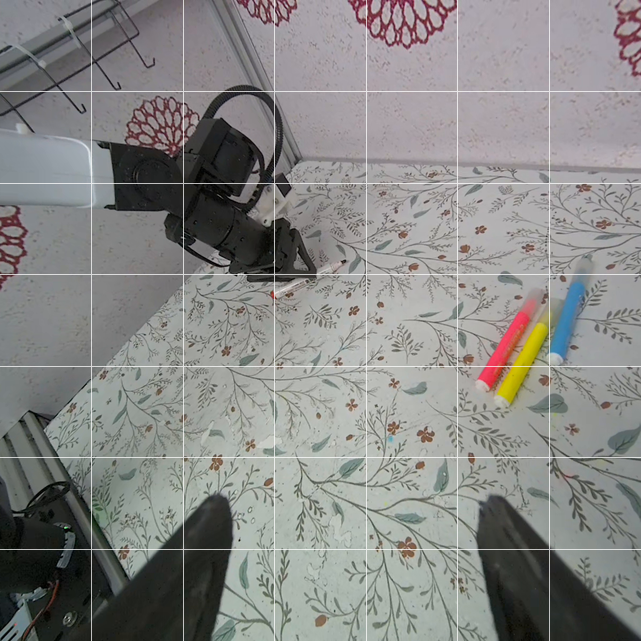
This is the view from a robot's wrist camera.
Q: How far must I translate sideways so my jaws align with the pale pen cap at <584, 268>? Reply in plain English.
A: My estimate is 267 millimeters to the right.
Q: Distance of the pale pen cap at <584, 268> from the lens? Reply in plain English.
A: Depth: 411 millimeters.
